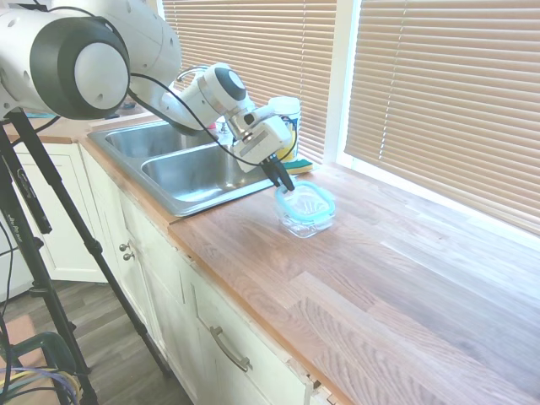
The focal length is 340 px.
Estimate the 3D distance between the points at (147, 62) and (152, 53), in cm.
1.4
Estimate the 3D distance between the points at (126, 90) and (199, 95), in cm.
16.6
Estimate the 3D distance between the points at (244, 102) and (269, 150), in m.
0.127
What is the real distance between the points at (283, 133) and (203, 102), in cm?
18.6
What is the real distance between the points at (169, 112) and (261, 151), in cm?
24.1
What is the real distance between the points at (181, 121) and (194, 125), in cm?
3.1
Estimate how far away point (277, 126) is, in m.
0.753
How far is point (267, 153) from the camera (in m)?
0.816
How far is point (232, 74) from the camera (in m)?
0.728
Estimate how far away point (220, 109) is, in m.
0.731
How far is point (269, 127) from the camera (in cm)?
76.4
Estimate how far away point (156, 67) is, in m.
0.515
